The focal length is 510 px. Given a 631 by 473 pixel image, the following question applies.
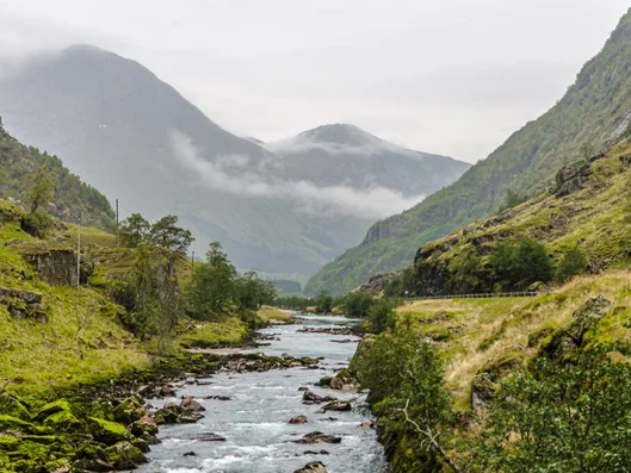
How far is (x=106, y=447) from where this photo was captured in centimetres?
3753

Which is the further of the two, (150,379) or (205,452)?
(150,379)

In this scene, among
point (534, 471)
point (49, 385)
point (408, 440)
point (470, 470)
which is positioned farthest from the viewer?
point (49, 385)

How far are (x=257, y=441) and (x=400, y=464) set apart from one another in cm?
1533

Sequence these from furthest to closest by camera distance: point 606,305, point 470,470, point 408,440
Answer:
point 408,440 → point 606,305 → point 470,470

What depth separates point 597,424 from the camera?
15.2 meters

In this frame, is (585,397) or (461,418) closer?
(585,397)

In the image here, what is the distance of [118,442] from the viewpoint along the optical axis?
1508 inches

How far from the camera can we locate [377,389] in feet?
171

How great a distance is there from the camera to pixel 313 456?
1570 inches

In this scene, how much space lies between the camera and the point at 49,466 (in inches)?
1213

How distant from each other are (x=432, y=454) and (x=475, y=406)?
4.76 m

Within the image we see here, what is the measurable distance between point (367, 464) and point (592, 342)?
18.8 metres

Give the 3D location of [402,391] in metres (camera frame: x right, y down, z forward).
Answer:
(5.25, 9.37, 31.24)

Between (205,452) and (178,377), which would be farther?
(178,377)

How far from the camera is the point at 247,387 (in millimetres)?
69507

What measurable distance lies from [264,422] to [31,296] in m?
43.0

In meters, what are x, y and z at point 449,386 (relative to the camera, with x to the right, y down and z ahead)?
(10.30, 11.62, 40.07)

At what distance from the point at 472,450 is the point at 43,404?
40.3 meters

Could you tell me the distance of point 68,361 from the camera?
6380 centimetres

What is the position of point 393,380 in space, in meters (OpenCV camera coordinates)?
(6.71, 12.53, 44.87)

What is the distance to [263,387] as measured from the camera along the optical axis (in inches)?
2751

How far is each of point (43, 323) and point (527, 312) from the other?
6315 cm
